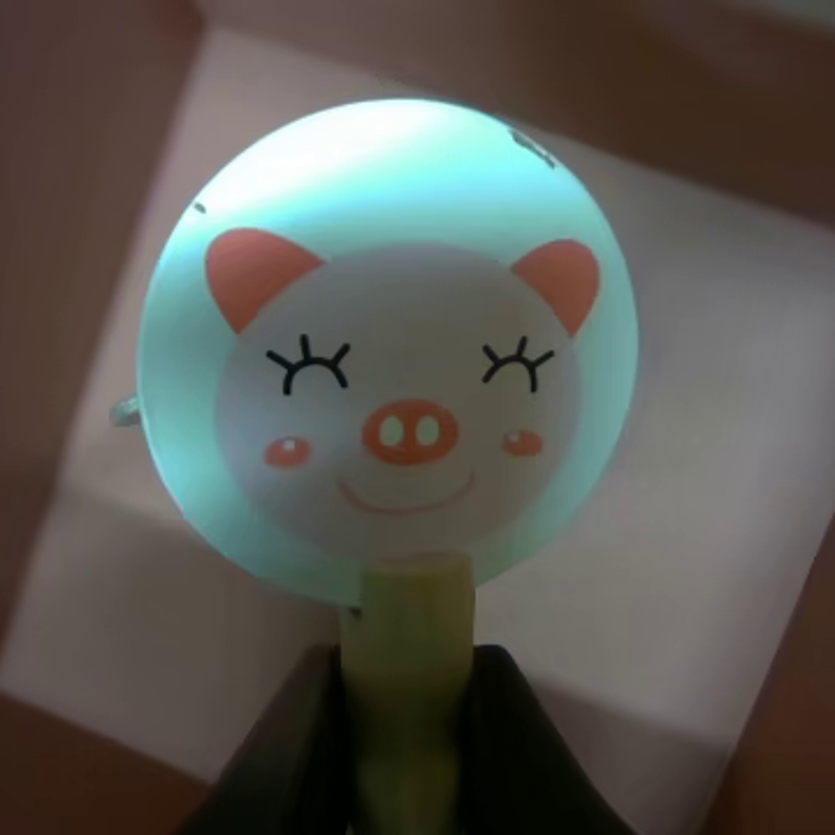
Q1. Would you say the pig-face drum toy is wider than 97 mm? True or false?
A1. False

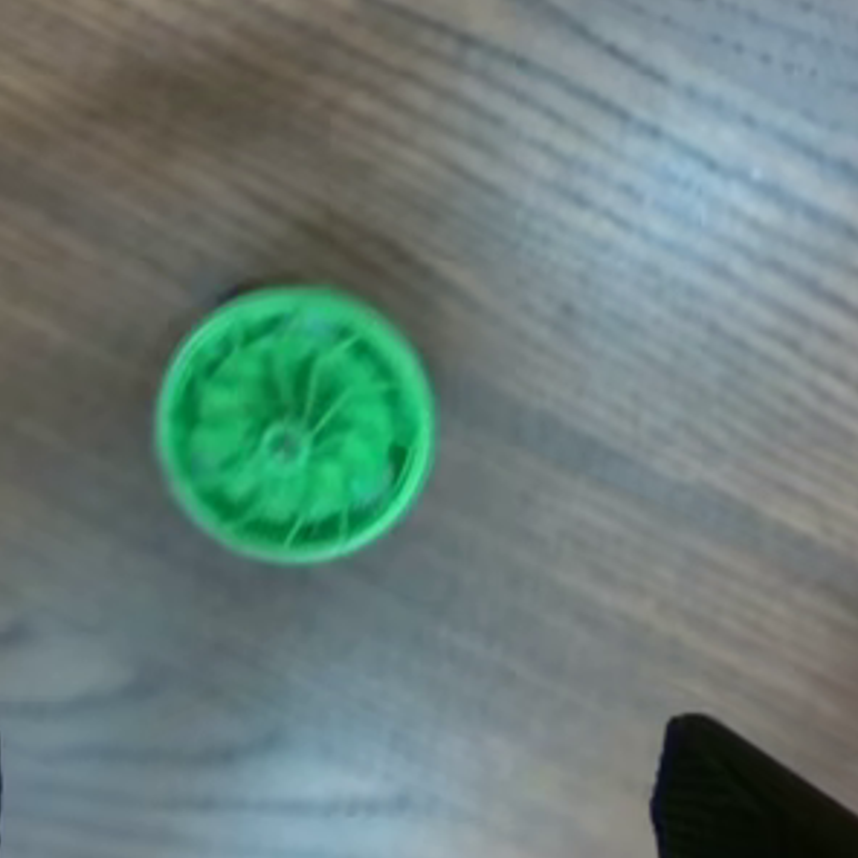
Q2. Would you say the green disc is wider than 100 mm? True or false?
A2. False

